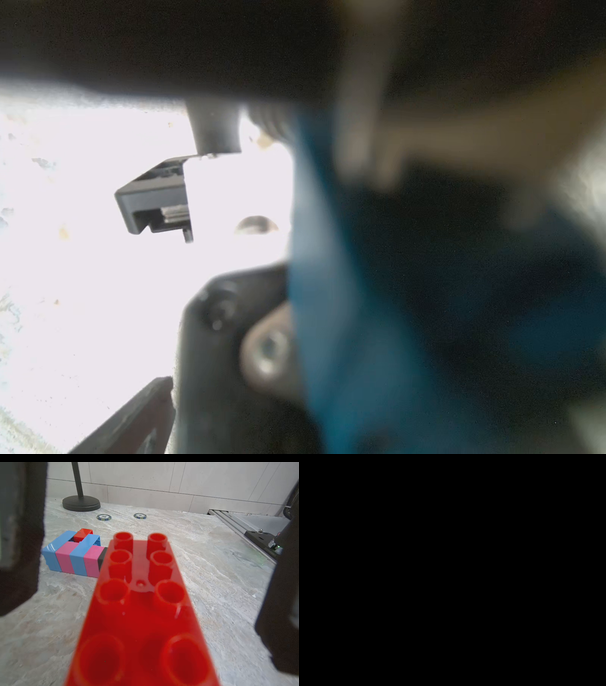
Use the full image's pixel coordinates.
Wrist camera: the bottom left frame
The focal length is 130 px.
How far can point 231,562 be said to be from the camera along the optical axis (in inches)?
9.76

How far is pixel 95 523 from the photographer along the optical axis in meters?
0.284

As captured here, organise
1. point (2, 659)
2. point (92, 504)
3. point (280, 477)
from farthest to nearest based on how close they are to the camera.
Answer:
point (280, 477) > point (92, 504) > point (2, 659)

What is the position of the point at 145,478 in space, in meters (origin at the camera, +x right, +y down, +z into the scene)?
(-0.018, -0.326, 0.475)

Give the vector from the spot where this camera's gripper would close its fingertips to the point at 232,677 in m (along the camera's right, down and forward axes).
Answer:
(0.076, 0.025, 0.013)

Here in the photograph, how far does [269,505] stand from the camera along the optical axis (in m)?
0.567

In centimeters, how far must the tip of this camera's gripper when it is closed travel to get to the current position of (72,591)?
9.9

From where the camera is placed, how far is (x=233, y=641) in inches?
5.12

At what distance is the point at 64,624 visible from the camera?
10.9 cm

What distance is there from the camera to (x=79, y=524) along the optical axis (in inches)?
10.70

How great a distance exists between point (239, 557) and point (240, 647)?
7.55 inches

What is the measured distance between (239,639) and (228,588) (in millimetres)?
74

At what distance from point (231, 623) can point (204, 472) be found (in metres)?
0.516

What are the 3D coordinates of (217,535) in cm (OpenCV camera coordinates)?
(16.5, -8.9, 33.4)

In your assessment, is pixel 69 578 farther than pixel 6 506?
Yes

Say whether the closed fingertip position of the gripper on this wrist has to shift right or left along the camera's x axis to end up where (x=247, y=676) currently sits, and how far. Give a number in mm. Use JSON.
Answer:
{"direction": "right", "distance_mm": 90}

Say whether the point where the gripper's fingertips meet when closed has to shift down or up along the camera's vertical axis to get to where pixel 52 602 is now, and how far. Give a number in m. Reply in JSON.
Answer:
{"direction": "up", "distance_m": 0.026}

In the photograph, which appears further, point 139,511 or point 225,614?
point 139,511

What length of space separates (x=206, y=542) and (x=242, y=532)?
0.488ft

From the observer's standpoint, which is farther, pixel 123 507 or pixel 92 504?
pixel 123 507

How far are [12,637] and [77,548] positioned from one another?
0.107 m

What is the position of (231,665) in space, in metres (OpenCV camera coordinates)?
(0.070, 0.074, 0.113)

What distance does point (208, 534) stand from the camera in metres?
0.325

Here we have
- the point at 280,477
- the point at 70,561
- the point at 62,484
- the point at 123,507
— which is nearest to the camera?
the point at 70,561

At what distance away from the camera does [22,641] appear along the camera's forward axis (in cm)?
9.2

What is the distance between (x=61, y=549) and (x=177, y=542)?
212 mm

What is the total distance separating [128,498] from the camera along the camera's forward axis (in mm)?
515
